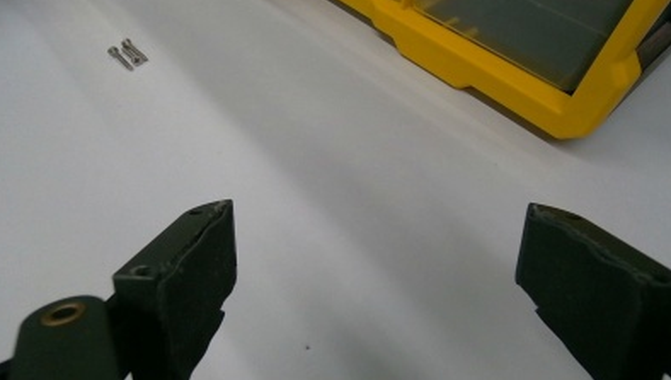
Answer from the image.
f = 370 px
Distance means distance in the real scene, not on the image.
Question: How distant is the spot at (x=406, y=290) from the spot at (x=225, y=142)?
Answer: around 13.1 cm

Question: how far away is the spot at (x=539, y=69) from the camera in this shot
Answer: around 19.6 cm

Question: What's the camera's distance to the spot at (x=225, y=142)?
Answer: around 21.6 cm

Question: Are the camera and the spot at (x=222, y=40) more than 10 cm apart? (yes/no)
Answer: yes

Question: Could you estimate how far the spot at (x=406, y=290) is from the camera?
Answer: around 16.1 cm

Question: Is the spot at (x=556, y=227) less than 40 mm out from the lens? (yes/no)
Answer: no

